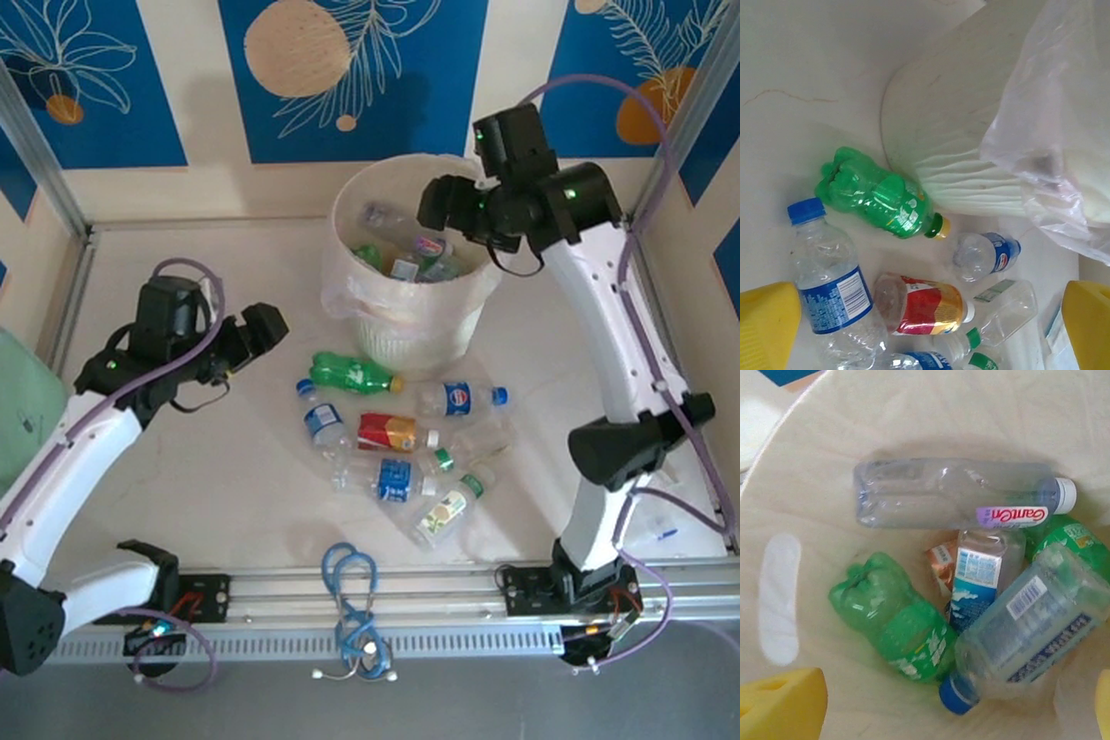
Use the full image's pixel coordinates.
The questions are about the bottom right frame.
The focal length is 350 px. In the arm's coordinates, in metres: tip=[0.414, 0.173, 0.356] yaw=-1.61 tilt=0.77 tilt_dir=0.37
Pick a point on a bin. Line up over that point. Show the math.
Bin: at (782, 483)
Going straight down, the gripper lands at: (1042, 661)
Error right in the image ≈ -0.145 m
Error up in the image ≈ 0.111 m
Image right, in the arm's axes = (cos(yaw), sin(yaw)) = (cos(-1.61), sin(-1.61)) = (-0.039, -0.999)
Image up, in the arm's axes = (-sin(yaw), cos(yaw)) = (0.999, -0.039)
Move = error right · image right + error up · image up = -0.145 · (-0.039, -0.999) + 0.111 · (0.999, -0.039) = (0.117, 0.141) m
Goal = tip + move = (0.414, 0.173) + (0.117, 0.141) = (0.531, 0.314) m
Length of the move = √(0.117² + 0.141²) = 0.183 m
Lined up before the move (within 0.02 m)? 0.183 ≥ 0.02, so no
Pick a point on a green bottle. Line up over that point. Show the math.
Green bottle: at (892, 620)
Going straight down, the gripper lands at: (1042, 661)
Error right in the image ≈ -0.110 m
Error up in the image ≈ 0.029 m
Image right, in the arm's axes = (cos(yaw), sin(yaw)) = (cos(-1.61), sin(-1.61)) = (-0.039, -0.999)
Image up, in the arm's axes = (-sin(yaw), cos(yaw)) = (0.999, -0.039)
Move = error right · image right + error up · image up = -0.110 · (-0.039, -0.999) + 0.029 · (0.999, -0.039) = (0.033, 0.109) m
Goal = tip + move = (0.414, 0.173) + (0.033, 0.109) = (0.447, 0.282) m
Length of the move = √(0.033² + 0.109²) = 0.114 m
Lined up before the move (within 0.02 m)? 0.114 ≥ 0.02, so no
